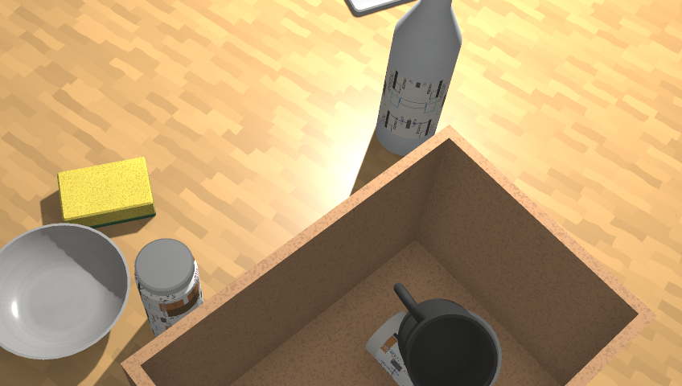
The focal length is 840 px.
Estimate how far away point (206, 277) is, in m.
0.96
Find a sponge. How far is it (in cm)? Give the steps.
Position in the image: (106, 194)
Edges: (60, 203), (149, 186)
Size in the image = √((149 − 60)² + (203 − 186)²) = 91 px
Actual size ≈ 10.2 cm
Distance from the camera = focal length × actual size ÷ size in the image = 840 × 10.2 ÷ 91 = 94.2 cm
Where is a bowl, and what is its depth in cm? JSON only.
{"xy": [59, 290], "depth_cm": 93.6}
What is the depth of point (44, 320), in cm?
91.7
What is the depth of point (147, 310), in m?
0.85
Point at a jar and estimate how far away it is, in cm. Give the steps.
Position in the image: (167, 282)
Edges: (140, 293), (198, 274)
Size in the image = √((198 − 140)² + (293 − 274)²) = 61 px
Actual size ≈ 5.8 cm
Distance from the camera = focal length × actual size ÷ size in the image = 840 × 5.8 ÷ 61 = 79.9 cm
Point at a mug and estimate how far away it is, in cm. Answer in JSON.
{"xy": [444, 344], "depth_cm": 84.1}
